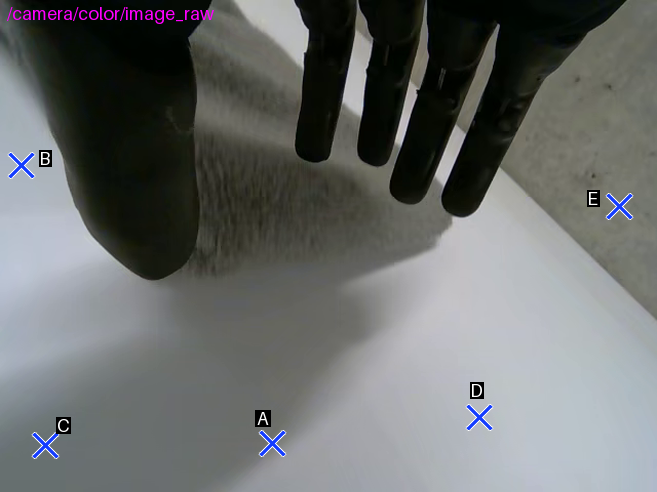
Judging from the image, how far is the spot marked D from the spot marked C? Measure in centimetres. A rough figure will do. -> 20 cm.
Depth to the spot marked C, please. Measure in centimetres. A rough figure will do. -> 13 cm.
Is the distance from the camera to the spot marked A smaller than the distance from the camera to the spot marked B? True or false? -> True.
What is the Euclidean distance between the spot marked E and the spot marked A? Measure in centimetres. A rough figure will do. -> 59 cm.
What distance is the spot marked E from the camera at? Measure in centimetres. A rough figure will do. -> 55 cm.
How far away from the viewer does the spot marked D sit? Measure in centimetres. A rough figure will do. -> 23 cm.
